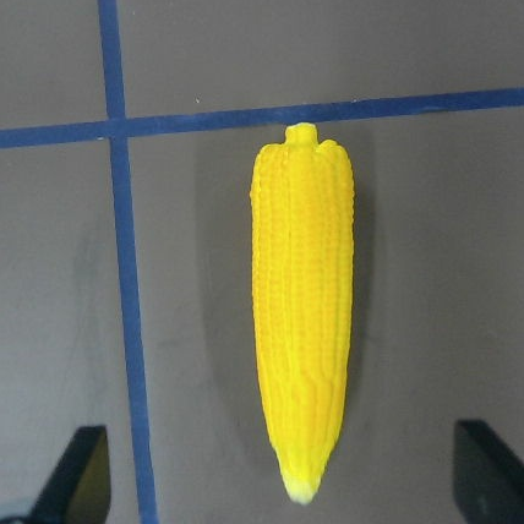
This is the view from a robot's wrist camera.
**Question:** Must the jaws be moved left so they line up with the corn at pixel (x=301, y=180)?
Options: No | Yes
**Answer:** No

**Question:** How far in front of the end effector tip, along its axis, is the corn?
Options: 30 mm | 46 mm | 70 mm | 107 mm
**Answer:** 107 mm

